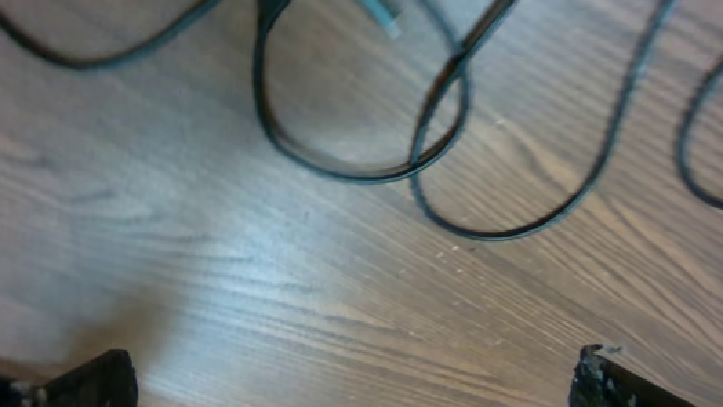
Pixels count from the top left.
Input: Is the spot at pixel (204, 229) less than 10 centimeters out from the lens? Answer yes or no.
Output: no
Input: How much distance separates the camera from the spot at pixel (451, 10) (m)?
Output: 0.23 meters
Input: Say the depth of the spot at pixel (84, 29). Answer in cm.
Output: 22 centimeters
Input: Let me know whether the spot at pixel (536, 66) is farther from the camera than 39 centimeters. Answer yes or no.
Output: no
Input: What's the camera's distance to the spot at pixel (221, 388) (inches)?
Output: 14 inches
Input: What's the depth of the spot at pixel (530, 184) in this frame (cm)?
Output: 28 centimeters
